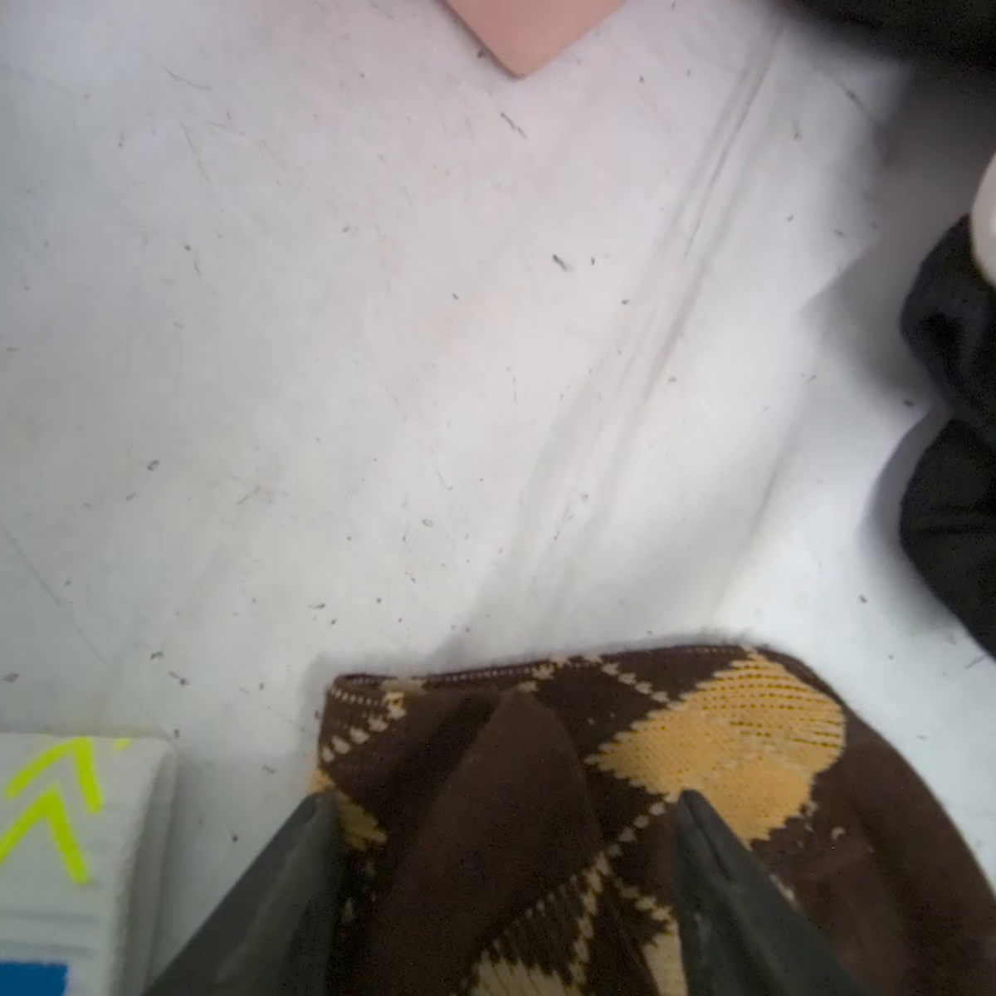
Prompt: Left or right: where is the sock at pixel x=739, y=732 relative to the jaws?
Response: right

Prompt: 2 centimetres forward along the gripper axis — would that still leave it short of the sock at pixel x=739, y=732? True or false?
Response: false

